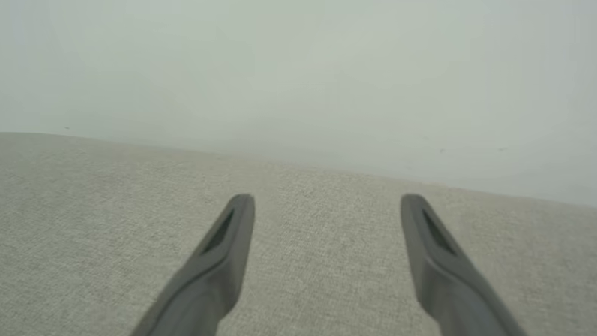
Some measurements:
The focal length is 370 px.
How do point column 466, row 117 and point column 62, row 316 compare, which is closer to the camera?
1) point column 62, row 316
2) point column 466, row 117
1
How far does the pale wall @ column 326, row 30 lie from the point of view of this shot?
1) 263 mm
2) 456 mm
2
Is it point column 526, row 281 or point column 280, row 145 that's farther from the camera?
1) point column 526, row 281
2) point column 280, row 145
2
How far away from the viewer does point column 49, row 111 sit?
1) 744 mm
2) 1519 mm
1
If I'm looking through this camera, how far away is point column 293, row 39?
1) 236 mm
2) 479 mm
2
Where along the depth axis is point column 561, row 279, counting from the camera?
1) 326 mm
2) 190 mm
2
